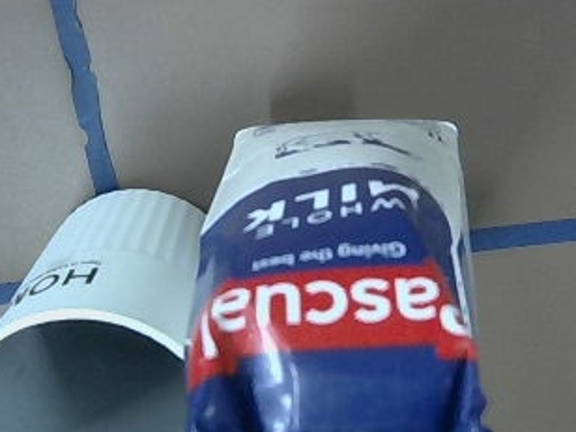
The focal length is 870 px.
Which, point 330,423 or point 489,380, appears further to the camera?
point 489,380

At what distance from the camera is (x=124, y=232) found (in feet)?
0.978

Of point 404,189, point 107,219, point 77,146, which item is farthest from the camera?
point 77,146

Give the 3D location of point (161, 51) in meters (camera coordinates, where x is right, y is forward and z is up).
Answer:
(-0.046, 0.315, 0.059)

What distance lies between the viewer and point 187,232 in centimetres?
31.4

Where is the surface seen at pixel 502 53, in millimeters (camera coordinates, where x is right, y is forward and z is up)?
(77, 314, 58)

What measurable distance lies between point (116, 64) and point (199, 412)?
196 millimetres

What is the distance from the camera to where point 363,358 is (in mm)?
146

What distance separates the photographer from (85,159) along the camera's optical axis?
0.334 metres

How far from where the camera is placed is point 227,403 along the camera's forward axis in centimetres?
14.9

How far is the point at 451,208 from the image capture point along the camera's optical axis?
0.700ft

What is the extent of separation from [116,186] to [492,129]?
14.5 centimetres

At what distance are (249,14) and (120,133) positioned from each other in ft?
0.220

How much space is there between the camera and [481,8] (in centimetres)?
30.7

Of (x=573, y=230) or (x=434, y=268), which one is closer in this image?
(x=434, y=268)

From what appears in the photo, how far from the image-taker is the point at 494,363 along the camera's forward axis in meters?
0.369

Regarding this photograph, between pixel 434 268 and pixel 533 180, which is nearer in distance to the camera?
pixel 434 268

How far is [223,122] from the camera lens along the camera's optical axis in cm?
32.6

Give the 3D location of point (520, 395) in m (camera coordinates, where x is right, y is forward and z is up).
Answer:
(0.101, 0.376, -0.078)

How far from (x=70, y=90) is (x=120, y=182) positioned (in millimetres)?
40

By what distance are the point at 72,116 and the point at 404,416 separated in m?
0.219

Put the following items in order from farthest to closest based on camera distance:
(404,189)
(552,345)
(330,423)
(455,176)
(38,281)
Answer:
(552,345), (38,281), (455,176), (404,189), (330,423)

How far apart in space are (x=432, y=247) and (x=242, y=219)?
0.042 meters
